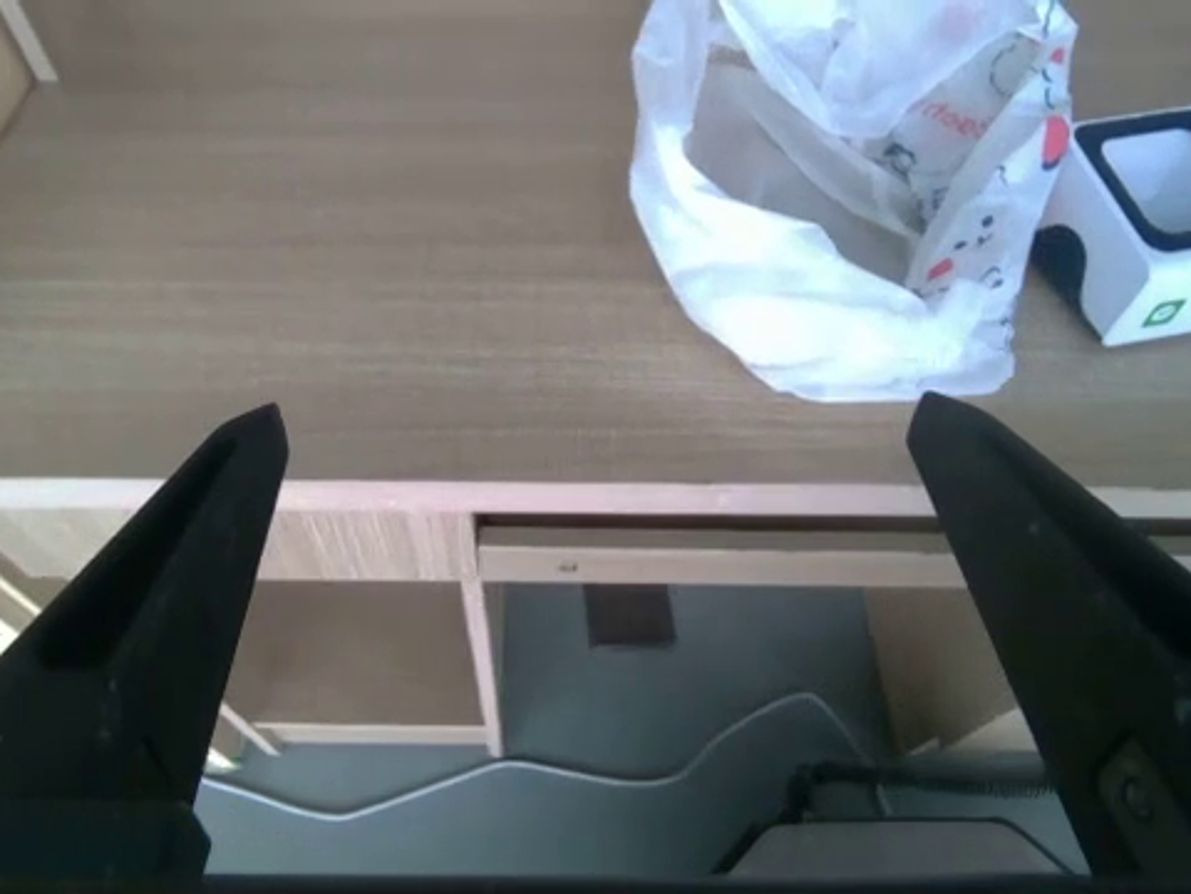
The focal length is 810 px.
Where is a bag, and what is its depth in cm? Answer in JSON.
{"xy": [852, 137], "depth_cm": 52.2}
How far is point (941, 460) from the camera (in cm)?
12.2
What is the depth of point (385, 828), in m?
0.976
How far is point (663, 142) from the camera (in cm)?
38.7
